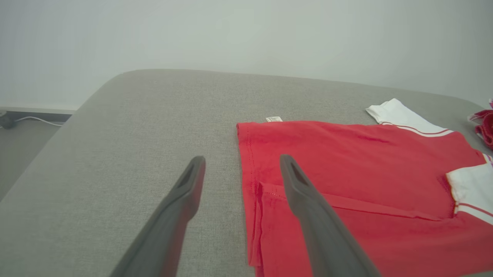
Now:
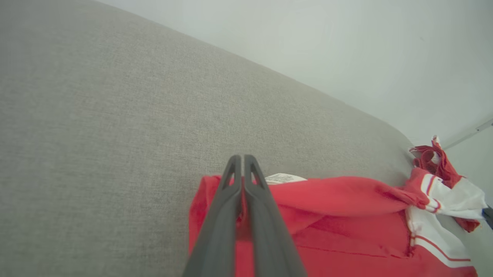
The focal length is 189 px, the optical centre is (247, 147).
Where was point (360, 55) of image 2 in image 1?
[397, 37]
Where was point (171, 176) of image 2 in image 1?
[230, 158]
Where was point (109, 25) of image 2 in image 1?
[186, 83]
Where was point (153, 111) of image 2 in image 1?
[217, 126]
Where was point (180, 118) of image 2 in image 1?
[232, 127]
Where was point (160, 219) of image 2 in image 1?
[226, 178]
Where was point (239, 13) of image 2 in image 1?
[270, 42]
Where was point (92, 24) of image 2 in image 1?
[178, 85]
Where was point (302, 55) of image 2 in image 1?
[334, 55]
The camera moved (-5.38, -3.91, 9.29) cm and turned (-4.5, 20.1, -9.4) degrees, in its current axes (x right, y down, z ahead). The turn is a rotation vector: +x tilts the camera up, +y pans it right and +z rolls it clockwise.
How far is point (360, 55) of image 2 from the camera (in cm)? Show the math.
Same point in image 1: (397, 37)
Lens distortion: too large to triangulate
Depth by eye ≈ 58.5 cm
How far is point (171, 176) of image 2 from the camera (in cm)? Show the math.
Same point in image 1: (230, 158)
Lens distortion: small
With the camera's turn undone = (230, 158) rotated by (4.5, -20.1, 9.4) degrees = (158, 134)
Parallax in y = 134 − 176 = -42 px
Pixels from centre = 134 − 147 = -13 px
Depth = (focal length × move down − pixels from centre × move ahead) ÷ parallax = (189 × (-3.91) − (-13) × 9.29) ÷ (-42) = (-738.99 − (-120.77)) ÷ (-42) = -618.22 ÷ (-42) = 14.7 cm
